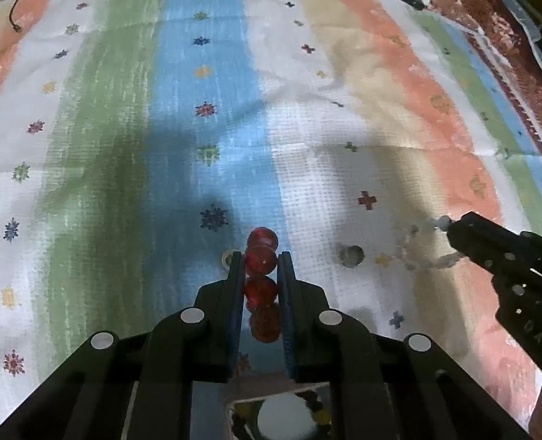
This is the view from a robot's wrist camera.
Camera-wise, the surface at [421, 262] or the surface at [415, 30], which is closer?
the surface at [421, 262]
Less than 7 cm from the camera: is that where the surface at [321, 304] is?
nope
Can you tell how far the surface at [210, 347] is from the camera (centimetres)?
7.2 cm
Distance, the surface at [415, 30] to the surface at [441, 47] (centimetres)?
6.7 cm
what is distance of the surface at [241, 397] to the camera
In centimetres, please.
14.1 cm
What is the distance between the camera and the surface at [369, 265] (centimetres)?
24.9 cm
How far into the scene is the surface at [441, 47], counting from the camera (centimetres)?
44.8 cm
